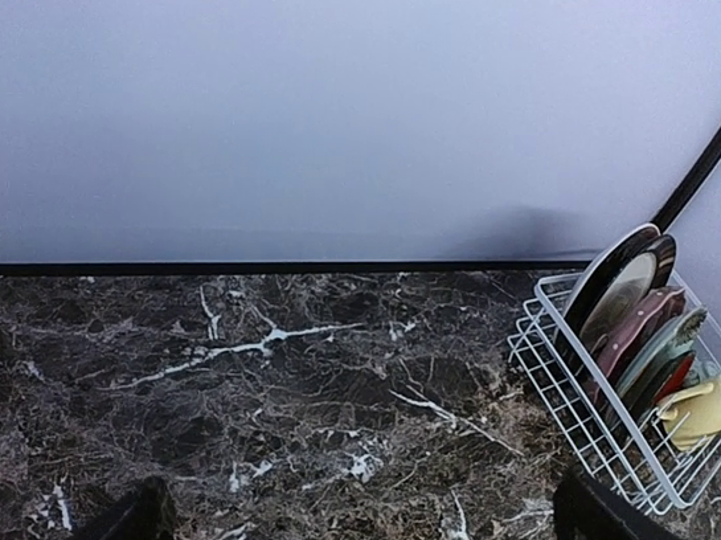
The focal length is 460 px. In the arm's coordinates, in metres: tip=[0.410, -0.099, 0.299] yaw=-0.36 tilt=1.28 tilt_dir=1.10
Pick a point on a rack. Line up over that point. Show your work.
Rack: at (659, 466)
Where the gripper would land: below the image
Error right in the image ≈ 0.359 m
Error up in the image ≈ 0.088 m
Image right, in the arm's axes = (cos(yaw), sin(yaw)) = (cos(-0.36), sin(-0.36)) = (0.936, -0.352)
Image up, in the arm's axes = (-sin(yaw), cos(yaw)) = (0.352, 0.936)
Move = error right × image right + error up × image up = 0.359 × (0.936, -0.352) + 0.088 × (0.352, 0.936) = (0.367, -0.044) m
Goal = tip + move = (0.410, -0.099) + (0.367, -0.044) = (0.777, -0.143) m
Length of the move = √(0.367² + (-0.044)²) = 0.370 m
Lined up before the move (within 0.02 m)? 0.370 ≥ 0.02, so no
